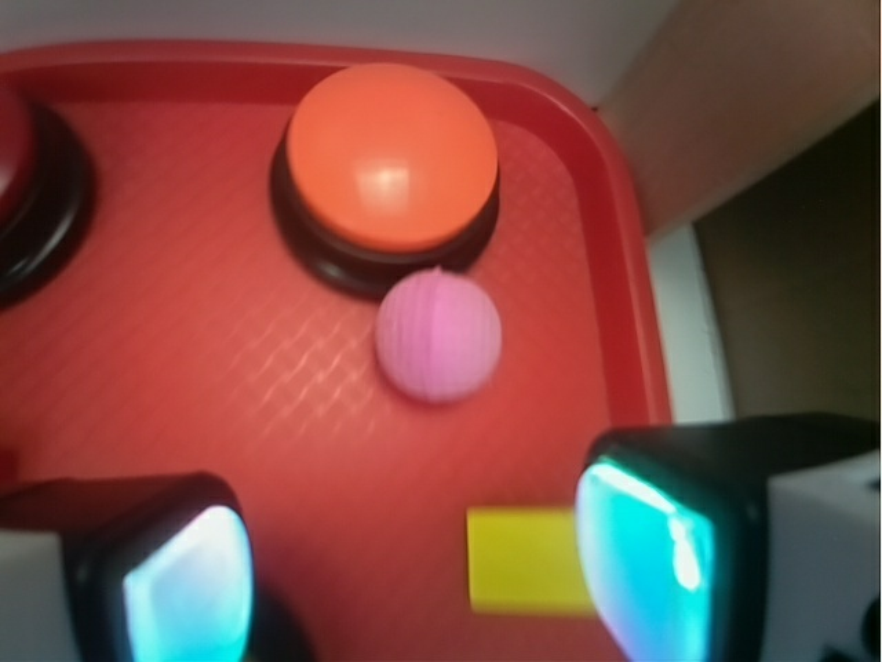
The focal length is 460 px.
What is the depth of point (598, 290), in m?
0.183
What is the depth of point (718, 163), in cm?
14.6
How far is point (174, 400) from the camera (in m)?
0.150
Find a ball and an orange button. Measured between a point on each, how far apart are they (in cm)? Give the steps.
Ball: pixel (438, 327), depth ≈ 13.6 cm
Orange button: pixel (393, 159), depth ≈ 14.4 cm
Gap in the image plane ≈ 5.6 cm
Depth gap = 14.4 - 13.6 = 0.8 cm
Straight-line distance = √(gap in the image plane² + depth gap²) = √(5.6² + 0.8²) = 5.7 cm
